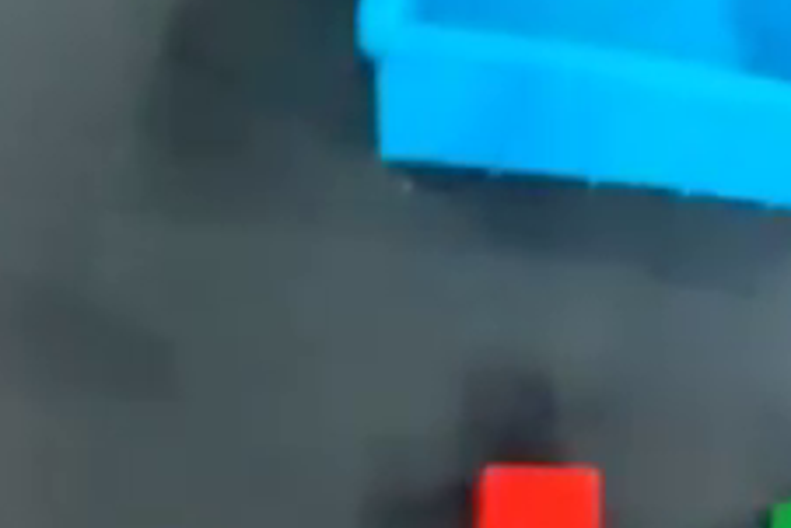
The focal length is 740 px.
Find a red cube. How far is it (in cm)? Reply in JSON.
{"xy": [530, 508], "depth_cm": 18.7}
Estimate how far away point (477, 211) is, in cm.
24.5
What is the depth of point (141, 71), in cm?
24.5
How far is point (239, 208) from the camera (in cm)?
23.3
